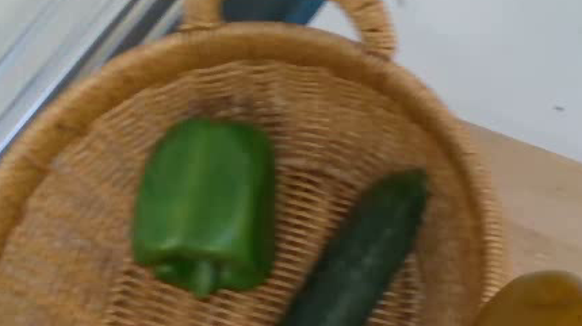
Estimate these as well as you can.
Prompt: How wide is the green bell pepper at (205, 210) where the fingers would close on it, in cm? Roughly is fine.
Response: 7 cm.

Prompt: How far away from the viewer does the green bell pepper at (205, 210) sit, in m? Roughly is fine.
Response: 0.39 m.

